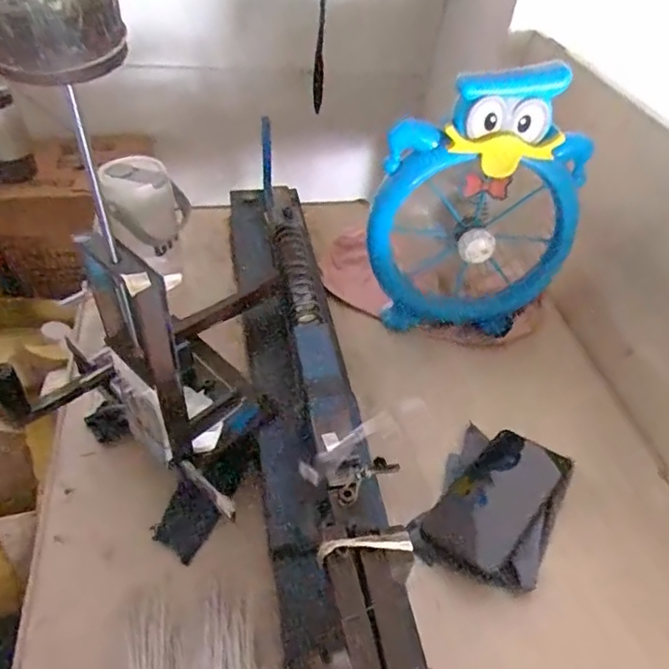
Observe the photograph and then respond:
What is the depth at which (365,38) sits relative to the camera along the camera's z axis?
986 mm

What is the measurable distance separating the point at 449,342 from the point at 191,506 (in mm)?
362

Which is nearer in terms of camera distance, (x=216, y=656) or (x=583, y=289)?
(x=216, y=656)

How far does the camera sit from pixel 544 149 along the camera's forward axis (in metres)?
0.552

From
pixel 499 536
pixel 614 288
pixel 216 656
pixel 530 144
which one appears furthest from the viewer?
pixel 614 288

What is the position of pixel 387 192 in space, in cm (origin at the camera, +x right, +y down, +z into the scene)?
(5.6, -15.1, 60.0)

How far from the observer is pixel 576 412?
0.634 m

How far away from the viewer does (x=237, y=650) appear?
42.3 centimetres

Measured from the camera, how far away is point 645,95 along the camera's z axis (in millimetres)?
1206

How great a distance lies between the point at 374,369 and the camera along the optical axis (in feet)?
2.143

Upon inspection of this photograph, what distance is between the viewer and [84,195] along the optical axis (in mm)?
1010

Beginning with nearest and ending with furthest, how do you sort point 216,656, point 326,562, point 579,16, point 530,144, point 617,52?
point 326,562
point 216,656
point 530,144
point 579,16
point 617,52

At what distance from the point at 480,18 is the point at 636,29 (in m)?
0.339

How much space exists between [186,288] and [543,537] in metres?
0.527

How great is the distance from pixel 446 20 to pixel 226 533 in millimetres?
948

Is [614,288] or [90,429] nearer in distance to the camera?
[90,429]

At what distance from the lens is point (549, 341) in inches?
27.39

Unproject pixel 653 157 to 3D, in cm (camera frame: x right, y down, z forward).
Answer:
(33.6, -18.7, 59.6)

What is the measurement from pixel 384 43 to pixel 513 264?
22.35 inches

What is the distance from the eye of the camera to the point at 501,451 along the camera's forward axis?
569 millimetres

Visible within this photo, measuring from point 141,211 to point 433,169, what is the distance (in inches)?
12.96

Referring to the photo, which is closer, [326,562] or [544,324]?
[326,562]

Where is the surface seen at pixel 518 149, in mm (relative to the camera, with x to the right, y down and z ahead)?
(180, -181, 554)
